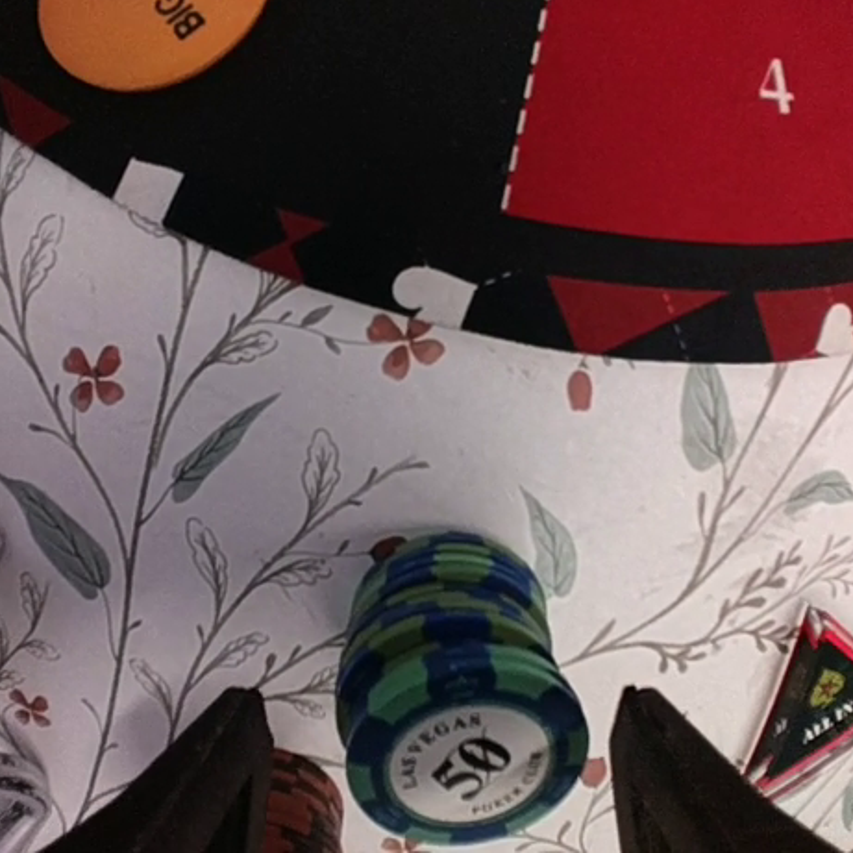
Ignoring sideways offset, the orange button is ahead of the fingertips along the approach axis by 54 mm.
To center on the orange button, the arm must translate left.
The gripper-frame vertical offset from the gripper line to the orange button comes out to 110 mm up.
